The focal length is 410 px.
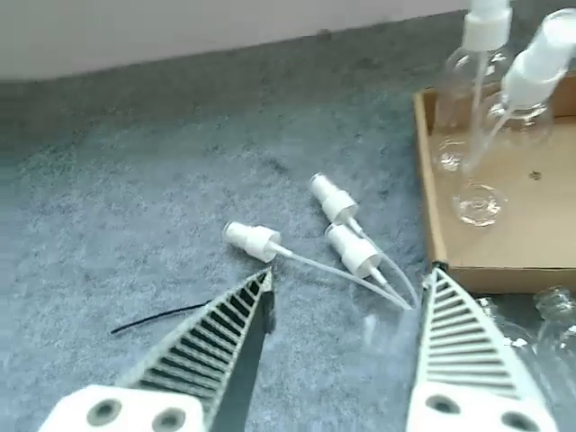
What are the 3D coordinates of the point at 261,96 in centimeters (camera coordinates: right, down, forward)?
(-2.6, -12.0, 40.9)

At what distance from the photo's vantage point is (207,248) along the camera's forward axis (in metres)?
0.322

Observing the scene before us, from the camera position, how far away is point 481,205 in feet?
0.965

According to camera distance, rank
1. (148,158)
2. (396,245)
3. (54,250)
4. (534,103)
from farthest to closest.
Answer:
(148,158)
(54,250)
(396,245)
(534,103)

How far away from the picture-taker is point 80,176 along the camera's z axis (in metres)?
0.397

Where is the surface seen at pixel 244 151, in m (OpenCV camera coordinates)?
(-0.039, -0.059, 0.372)

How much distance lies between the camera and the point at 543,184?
29.4cm

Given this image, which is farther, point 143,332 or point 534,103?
point 143,332

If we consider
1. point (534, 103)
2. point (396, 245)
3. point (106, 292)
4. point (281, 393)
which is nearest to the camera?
point (534, 103)

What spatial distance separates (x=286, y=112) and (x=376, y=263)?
7.26 inches

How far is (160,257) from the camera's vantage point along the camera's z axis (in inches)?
12.84

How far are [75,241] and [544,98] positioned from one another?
13.96 inches

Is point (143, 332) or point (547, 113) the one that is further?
point (143, 332)

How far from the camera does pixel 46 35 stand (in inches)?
18.37

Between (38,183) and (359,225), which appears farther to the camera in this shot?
(38,183)

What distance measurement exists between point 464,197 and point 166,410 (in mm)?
277

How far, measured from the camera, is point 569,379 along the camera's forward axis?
0.221m

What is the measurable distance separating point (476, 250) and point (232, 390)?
233mm

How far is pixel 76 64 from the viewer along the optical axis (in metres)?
0.496

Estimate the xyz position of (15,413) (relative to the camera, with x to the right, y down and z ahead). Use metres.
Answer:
(-0.188, 0.136, 0.279)

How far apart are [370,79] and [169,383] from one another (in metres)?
0.362

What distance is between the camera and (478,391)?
79 mm

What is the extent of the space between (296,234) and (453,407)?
0.241 m
